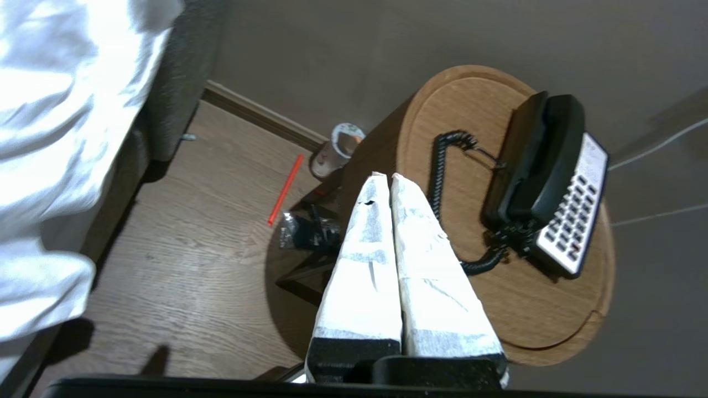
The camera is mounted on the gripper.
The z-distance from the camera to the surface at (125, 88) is thirteen inches.
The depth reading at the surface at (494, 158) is nineteen inches.
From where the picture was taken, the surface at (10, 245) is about ten inches away.
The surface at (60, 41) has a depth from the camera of eleven inches.
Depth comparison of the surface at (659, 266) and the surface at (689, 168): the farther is the surface at (659, 266).
